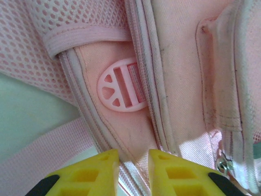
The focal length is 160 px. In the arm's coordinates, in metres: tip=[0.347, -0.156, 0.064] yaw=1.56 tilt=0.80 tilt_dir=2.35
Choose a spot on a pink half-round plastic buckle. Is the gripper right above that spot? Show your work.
Pink half-round plastic buckle: pixel (122, 87)
Going straight down, the gripper lands at: (132, 156)
Offset right in the image ≈ -0.002 m
Offset up in the image ≈ 0.041 m
Image right, in the arm's axes = (cos(yaw), sin(yaw)) = (cos(1.56), sin(1.56)) = (0.011, 1.000)
Image up, in the arm's axes = (-sin(yaw), cos(yaw)) = (-1.000, 0.011)
Move = offset right × image right + offset up × image up = -0.002 × (0.011, 1.000) + 0.041 × (-1.000, 0.011) = (-0.041, -0.002) m
Target = tip + move = (0.347, -0.156) + (-0.041, -0.002) = (0.306, -0.158) m
Distance to move = √((-0.041)² + (-0.002)²) = 0.041 m
Lined up (within 0.02 m)? 0.041 ≥ 0.02, so no
